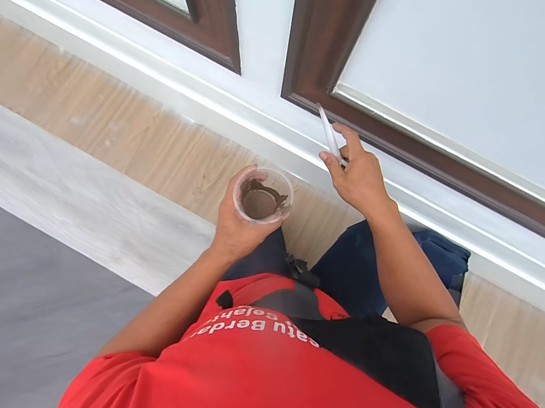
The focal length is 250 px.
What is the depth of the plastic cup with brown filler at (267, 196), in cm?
42.0
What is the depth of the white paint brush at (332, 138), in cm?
43.0
